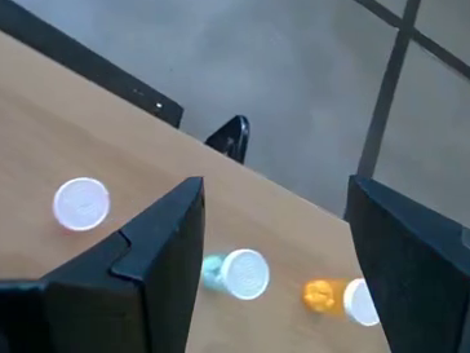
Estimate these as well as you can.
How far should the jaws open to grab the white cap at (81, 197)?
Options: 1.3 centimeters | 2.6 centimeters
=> 2.6 centimeters
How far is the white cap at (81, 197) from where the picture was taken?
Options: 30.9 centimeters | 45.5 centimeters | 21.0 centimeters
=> 21.0 centimeters
